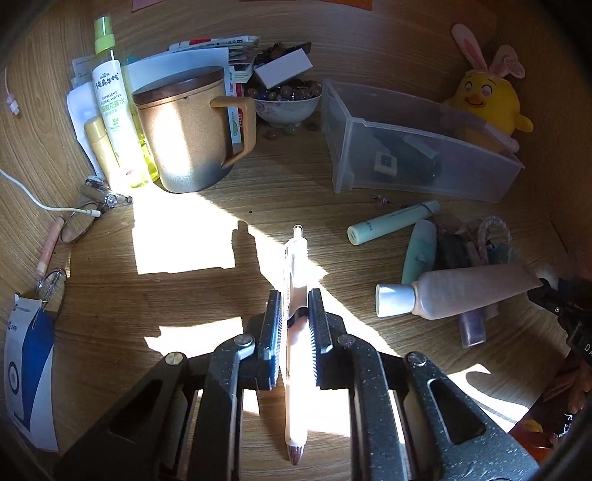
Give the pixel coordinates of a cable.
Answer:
[75, 210]

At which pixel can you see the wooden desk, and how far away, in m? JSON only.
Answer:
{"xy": [185, 296], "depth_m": 0.146}

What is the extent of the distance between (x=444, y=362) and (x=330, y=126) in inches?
10.09

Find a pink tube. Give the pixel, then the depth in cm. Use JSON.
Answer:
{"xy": [470, 292], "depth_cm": 11.6}

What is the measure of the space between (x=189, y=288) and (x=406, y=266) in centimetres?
16.1

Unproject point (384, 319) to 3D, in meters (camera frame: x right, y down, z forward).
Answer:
(0.060, 0.054, 0.139)

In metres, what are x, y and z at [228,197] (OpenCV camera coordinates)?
(-0.066, -0.041, 0.212)

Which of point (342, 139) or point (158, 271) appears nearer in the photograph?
point (158, 271)

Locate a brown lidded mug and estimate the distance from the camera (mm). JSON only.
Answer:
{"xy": [189, 137], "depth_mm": 165}

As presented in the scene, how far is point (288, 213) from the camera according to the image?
19.9 centimetres

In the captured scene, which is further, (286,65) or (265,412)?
(286,65)

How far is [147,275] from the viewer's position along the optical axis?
0.154 metres

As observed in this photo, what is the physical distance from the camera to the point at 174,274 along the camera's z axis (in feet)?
0.515

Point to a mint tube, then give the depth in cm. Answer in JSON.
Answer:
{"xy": [392, 222], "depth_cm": 17.8}

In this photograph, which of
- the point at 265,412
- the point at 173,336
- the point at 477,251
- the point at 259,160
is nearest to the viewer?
the point at 265,412

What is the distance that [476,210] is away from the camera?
8.38 inches

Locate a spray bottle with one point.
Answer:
[111,100]

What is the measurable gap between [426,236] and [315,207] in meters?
0.102

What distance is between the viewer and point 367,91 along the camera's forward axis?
262 mm

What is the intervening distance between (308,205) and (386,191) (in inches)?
3.43

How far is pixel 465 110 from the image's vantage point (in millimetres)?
279

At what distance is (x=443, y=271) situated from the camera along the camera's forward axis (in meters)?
0.132

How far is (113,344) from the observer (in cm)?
11.5
